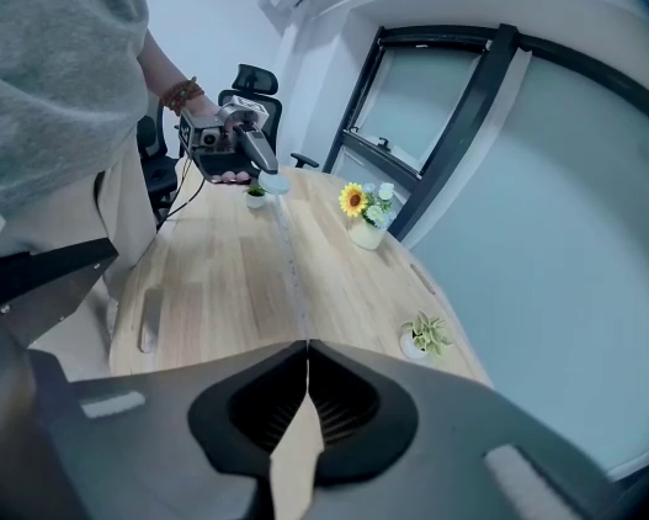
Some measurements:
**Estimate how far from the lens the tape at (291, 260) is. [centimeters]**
40.8

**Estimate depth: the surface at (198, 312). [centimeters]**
25.4

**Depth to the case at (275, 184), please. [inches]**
9.8

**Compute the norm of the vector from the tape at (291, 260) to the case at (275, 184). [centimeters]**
19.4

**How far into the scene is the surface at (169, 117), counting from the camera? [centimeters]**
108.3

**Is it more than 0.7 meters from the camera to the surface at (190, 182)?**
no

